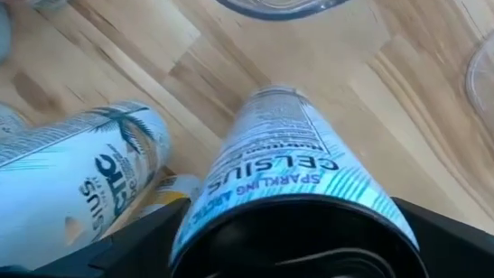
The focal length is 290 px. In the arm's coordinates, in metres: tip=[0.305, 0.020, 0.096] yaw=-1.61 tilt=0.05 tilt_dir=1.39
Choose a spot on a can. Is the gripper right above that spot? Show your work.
Can: at (290, 223)
Going straight down, the gripper lands at: (291, 208)
Error right in the picture ≈ -0.003 m
Error up in the picture ≈ 0.022 m (measured in the arm's xy plane; from this camera angle, the point appears below the landing spot)
Picture right, in the arm's axes = (cos(yaw), sin(yaw)) = (cos(-1.61), sin(-1.61)) = (-0.039, -0.999)
Picture up, in the arm's axes = (-sin(yaw), cos(yaw)) = (0.999, -0.039)
Move = error right × picture right + error up × picture up = -0.003 × (-0.039, -0.999) + 0.022 × (0.999, -0.039) = (0.022, 0.002) m
Goal = tip + move = (0.305, 0.020) + (0.022, 0.002) = (0.327, 0.022) m
Distance to move = √(0.022² + 0.002²) = 0.022 m
Lined up (within 0.02 m)? 0.022 ≥ 0.02, so no
